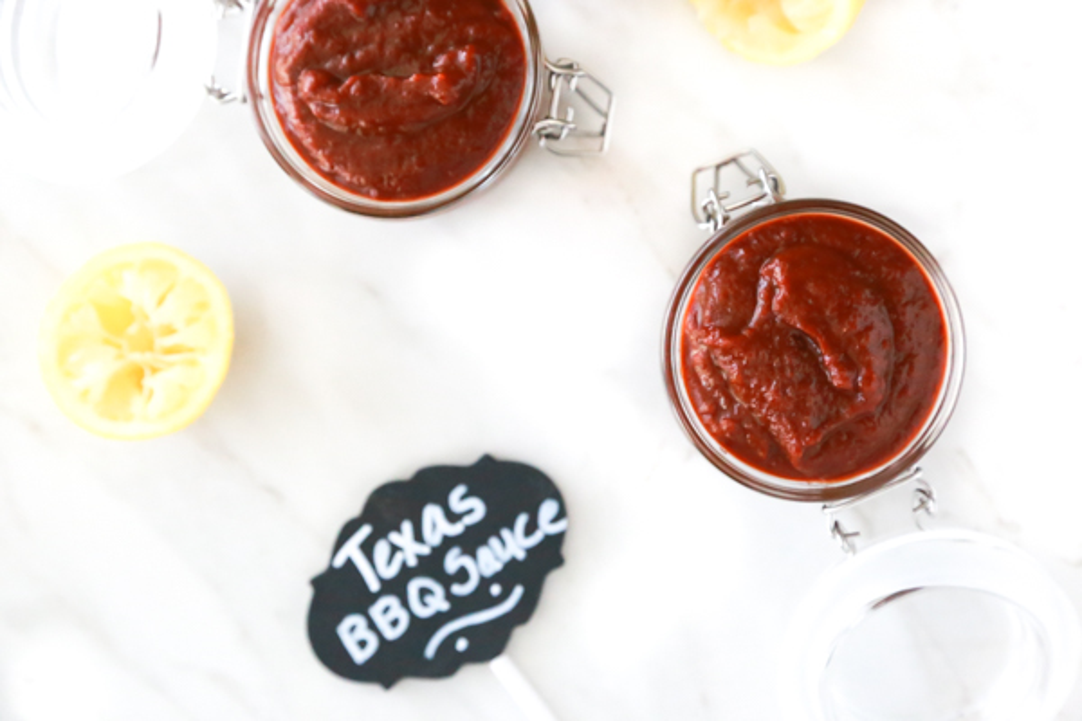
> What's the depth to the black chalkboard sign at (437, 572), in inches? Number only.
15.6
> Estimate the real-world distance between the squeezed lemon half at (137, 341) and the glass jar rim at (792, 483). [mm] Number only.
196
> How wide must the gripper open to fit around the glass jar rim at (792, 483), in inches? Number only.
3.4
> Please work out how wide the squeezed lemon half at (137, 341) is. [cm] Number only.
5.9
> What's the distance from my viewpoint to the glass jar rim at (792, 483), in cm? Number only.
36.1
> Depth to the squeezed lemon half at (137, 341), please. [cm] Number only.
38.1
